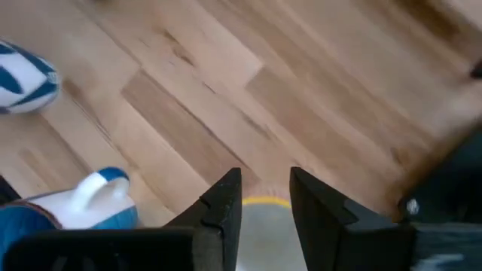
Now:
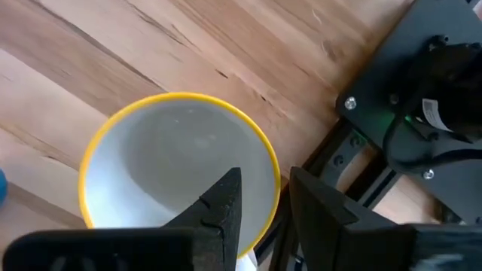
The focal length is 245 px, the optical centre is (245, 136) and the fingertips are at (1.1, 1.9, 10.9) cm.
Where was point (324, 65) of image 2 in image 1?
[390, 166]
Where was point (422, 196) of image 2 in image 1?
out of view
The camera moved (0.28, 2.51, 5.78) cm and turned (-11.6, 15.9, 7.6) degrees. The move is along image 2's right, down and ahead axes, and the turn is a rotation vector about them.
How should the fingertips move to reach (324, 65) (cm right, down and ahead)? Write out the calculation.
In image 1: (390, 166)
Lens distortion: small
With the camera's turn undone = (390, 166) rotated by (11.6, -15.9, -7.6) degrees = (309, 102)
Shift in y = 102 − 65 = 37 px
Pixels from centre = 102 − 136 = -34 px
Depth = (focal length × move down − pixels from centre × move ahead) ÷ shift = (245 × 2.51 − (-34) × 5.78) ÷ 37 = (614.95 − (-196.52)) ÷ 37 = 811.47 ÷ 37 = 21.9 cm
Right of the camera = (x − centre x) × depth ÷ focal length = (324 − 245) × 21.9 ÷ 245 = 7.1 cm
Down from the camera = (y − centre y) × depth ÷ focal length = (65 − 136) × 21.9 ÷ 245 = -6.3 cm
From the fingertips = (right, down, depth) − fingertips = (7.1, -6.3, 21.9) − (1.1, 1.9, 10.9) = (6.0, -8.2, 11.0) cm
Would the fingertips close on that exact spot? no
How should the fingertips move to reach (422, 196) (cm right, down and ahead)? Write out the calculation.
In image 1: out of view, so can't triangulate
Estimated depth ≈ 24.7 cm
Right of the camera ≈ 18.1 cm
Down from the camera ≈ 6.1 cm
From the fingertips = (right, down, depth) − fingertips = (18.1, 6.1, 24.7) − (1.1, 1.9, 10.9) = (17.0, 4.2, 13.8) cm
Would the fingertips close on that exact spot? no
